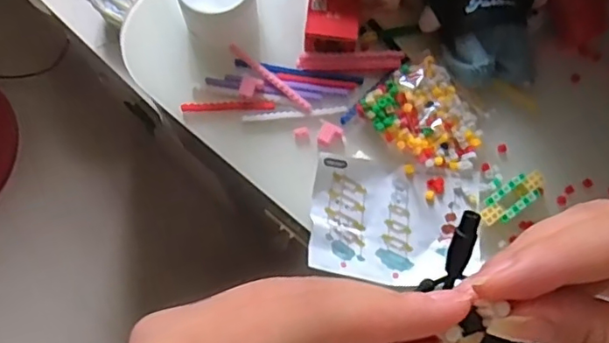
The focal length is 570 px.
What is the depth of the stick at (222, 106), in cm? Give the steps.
Endpoints: (180, 107), (275, 104)
Real span ≈ 9.9 cm
Span in pixels = √((275 - 180)² + (107 - 104)²) = 95 px
Depth = focal length × real span / span in pixels = 570 × 9.9 / 95 = 59.4 cm
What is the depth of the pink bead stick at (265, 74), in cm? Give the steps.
Endpoints: (230, 44), (311, 111)
Real span ≈ 10.9 cm
Span in pixels = √((311 - 230)² + (111 - 44)²) = 105 px
Depth = focal length × real span / span in pixels = 570 × 10.9 / 105 = 59.2 cm
